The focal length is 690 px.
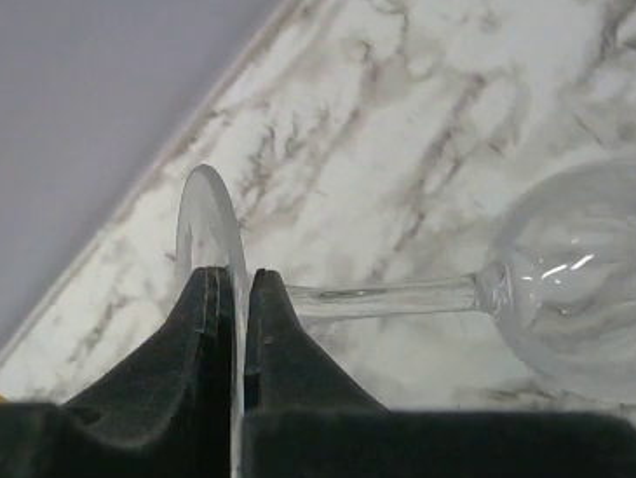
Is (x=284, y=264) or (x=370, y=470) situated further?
(x=284, y=264)

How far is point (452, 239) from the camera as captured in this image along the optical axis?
43.4cm

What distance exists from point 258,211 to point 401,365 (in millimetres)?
175

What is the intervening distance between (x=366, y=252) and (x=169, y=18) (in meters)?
0.256

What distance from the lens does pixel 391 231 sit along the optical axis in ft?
1.518

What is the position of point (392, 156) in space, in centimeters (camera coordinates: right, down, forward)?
(5.1, -5.7, 47.4)

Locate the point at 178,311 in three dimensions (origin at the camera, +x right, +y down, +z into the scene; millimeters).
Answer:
(-23, 12, 112)

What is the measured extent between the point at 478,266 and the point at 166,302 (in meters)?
0.283

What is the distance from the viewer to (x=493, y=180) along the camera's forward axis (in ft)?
1.398

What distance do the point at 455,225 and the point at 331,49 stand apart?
0.186 m

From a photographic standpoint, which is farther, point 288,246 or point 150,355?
point 288,246

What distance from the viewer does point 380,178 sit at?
47.6 cm

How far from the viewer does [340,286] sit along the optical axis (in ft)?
1.563

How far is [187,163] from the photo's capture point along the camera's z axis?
1.998 ft

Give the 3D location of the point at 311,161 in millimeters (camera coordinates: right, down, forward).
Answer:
(-6, -59, 520)

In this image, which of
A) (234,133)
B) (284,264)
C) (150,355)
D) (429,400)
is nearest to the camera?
(150,355)

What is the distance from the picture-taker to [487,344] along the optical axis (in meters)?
0.407

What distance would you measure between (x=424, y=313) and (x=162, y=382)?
0.362m

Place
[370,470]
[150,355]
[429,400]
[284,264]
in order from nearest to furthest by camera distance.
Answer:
[370,470], [150,355], [429,400], [284,264]

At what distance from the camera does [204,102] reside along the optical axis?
2.010 ft

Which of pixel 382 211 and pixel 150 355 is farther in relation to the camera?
pixel 382 211

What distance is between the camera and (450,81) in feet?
1.507

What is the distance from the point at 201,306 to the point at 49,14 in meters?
0.452
